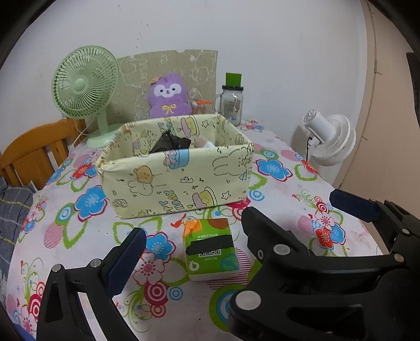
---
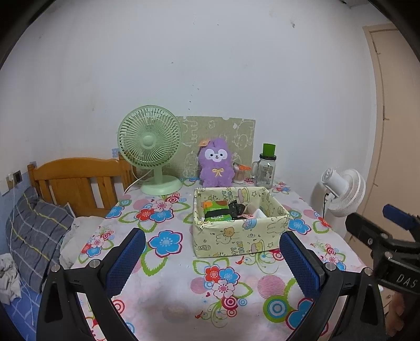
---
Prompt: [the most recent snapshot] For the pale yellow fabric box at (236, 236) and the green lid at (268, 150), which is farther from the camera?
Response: The green lid is further.

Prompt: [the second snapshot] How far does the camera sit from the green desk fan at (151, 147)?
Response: It's 47.5 cm away.

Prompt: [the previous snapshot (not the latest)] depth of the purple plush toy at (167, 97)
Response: Looks like 45.1 cm.

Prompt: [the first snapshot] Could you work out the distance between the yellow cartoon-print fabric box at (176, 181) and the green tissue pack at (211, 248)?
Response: It comes to 8.7 cm.

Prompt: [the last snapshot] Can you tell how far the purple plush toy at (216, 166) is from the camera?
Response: Looks like 63.6 cm.

